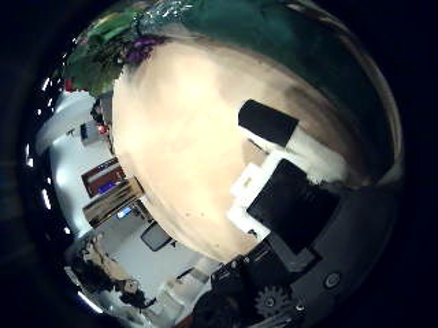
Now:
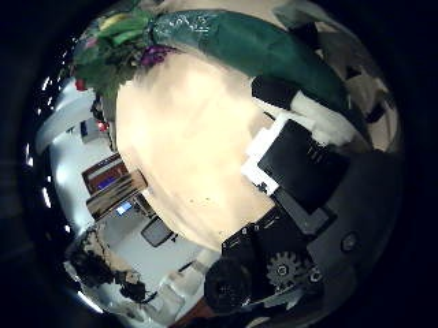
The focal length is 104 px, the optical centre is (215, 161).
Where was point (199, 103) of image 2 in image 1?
[189, 109]
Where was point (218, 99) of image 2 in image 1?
[210, 104]
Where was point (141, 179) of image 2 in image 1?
[138, 187]
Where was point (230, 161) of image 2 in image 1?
[226, 177]
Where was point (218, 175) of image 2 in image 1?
[213, 191]
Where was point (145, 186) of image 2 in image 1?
[143, 193]
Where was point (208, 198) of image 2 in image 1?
[203, 214]
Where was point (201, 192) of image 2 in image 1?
[197, 205]
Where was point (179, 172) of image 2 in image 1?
[173, 184]
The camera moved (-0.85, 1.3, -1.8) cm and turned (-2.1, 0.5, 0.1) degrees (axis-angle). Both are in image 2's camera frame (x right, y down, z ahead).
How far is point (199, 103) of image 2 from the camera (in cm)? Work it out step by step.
Same point in image 1: (189, 109)
Lens distortion: too large to triangulate
Depth: about 11.9 cm
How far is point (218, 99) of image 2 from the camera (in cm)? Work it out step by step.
Same point in image 1: (210, 104)
Lens distortion: too large to triangulate
Depth: about 10.5 cm
